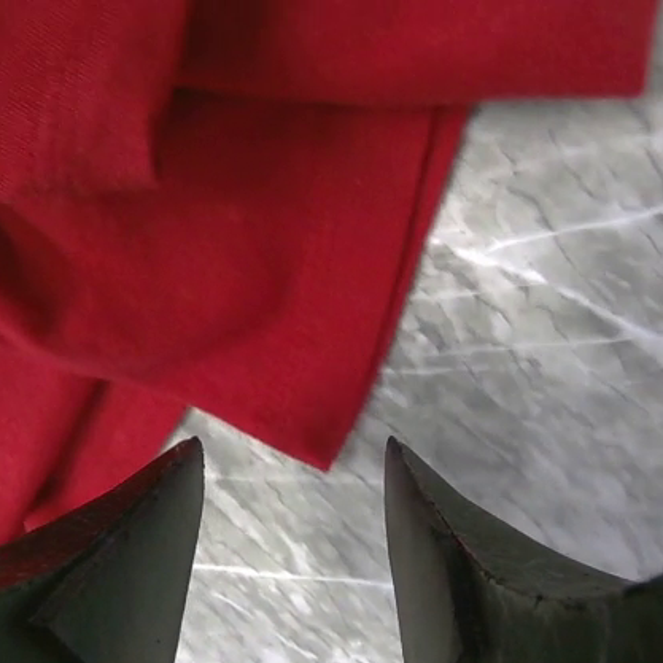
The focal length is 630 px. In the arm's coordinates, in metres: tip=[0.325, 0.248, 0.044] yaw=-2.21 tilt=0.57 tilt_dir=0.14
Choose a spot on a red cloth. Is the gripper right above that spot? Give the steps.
Red cloth: pixel (86, 218)
Where the gripper would land: (327, 413)
Error right in the picture ≈ -0.055 m
Error up in the picture ≈ 0.051 m
Picture right, in the arm's axes = (cos(yaw), sin(yaw)) = (cos(-2.21), sin(-2.21)) = (-0.597, -0.803)
Picture up, in the arm's axes = (-sin(yaw), cos(yaw)) = (0.803, -0.597)
Move = error right × picture right + error up × picture up = -0.055 × (-0.597, -0.803) + 0.051 × (0.803, -0.597) = (0.074, 0.014) m
Goal = tip + move = (0.325, 0.248) + (0.074, 0.014) = (0.399, 0.262) m
Length of the move = √(0.074² + 0.014²) = 0.075 m
Lined up (within 0.02 m)? 0.075 ≥ 0.02, so no
